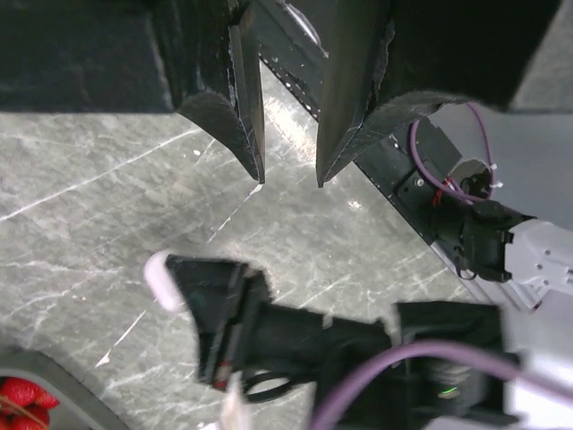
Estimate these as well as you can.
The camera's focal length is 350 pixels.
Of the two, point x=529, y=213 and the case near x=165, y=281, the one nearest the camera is the case near x=165, y=281.
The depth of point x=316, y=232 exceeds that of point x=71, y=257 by 8cm.
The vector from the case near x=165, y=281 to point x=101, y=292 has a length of 16cm.
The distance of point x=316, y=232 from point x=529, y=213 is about 39cm.
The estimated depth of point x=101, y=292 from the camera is 43cm.
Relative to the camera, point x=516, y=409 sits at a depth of 23cm.
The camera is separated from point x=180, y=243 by 45cm.
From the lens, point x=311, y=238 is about 50cm away.
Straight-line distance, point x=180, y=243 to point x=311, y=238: 18cm.
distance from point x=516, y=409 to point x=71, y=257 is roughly 45cm
